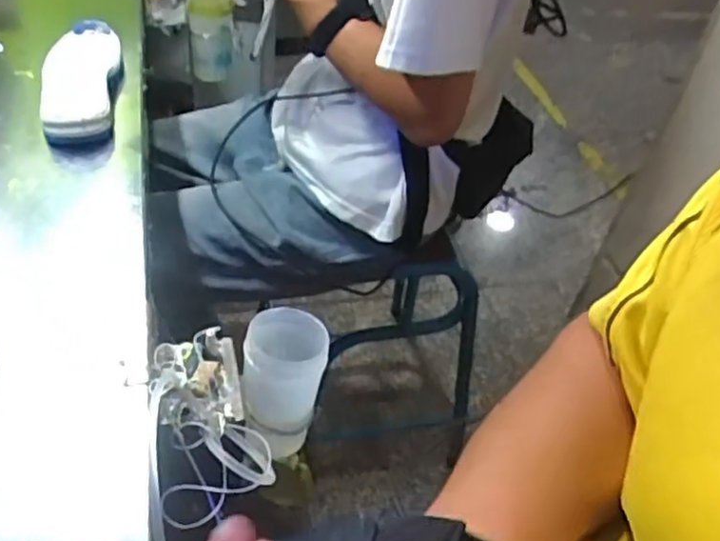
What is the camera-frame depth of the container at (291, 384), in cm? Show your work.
Edges: (312, 313), (272, 458)
Real size parallel to the image plane ≈ 13.7 cm
Size in the image = sqrt((312 - 272)^2 + (458 - 313)^2) = 150 px
Focal length ≈ 680 px
Depth = focal length * real size / size in the image = 680 * 13.7 / 150 = 62.1 cm
